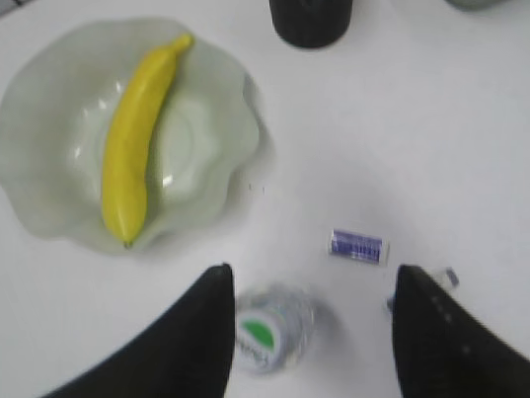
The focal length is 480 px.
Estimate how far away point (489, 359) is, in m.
0.077
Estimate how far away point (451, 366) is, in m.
0.078
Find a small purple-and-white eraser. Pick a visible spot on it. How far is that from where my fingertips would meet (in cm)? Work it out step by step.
Where the fingertips would meet: pixel (313, 311), depth ≈ 12.0 cm
Small purple-and-white eraser: pixel (360, 245), depth ≈ 42.5 cm
Ahead = object depth − fingertip depth = 42.5 − 12.0 = 30.5 cm
Right of the fingertips ≈ 4.8 cm
Down from the fingertips ≈ 3.2 cm
Distance = √(ahead² + right² + down²) = √(30.5² + 4.8² + 3.2²) = 31.0 cm
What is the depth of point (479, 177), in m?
0.442
